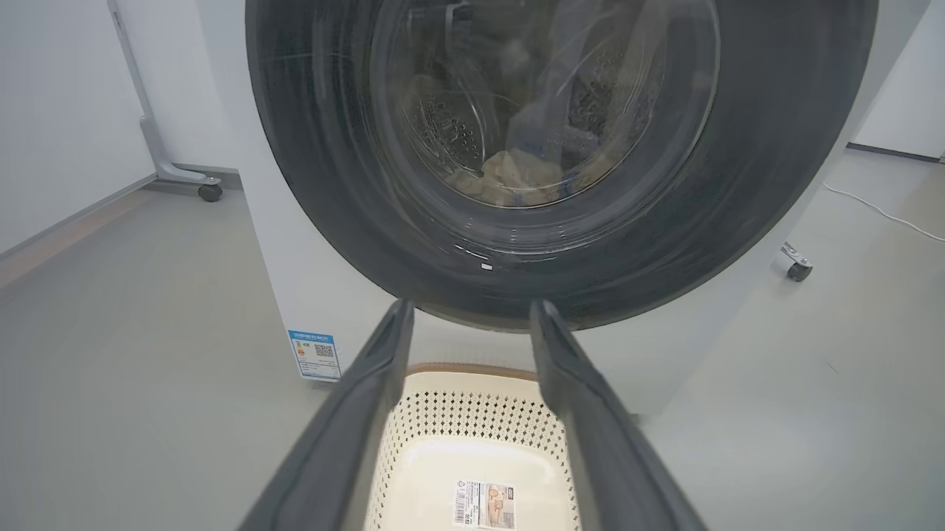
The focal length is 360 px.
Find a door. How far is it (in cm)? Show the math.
Pixel: (775, 148)
Opposite edges: (277, 165), (820, 165)
Size in pixels = 820 - 277 = 543 px
Physical size ≈ 46.5 cm
Distance = focal length * physical size / size in pixels = 360 * 46.5 / 543 = 30.8 cm
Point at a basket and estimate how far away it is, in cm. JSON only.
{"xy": [472, 380], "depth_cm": 49.7}
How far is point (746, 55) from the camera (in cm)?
26.8
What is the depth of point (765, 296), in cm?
91.7
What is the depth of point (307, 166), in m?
0.331
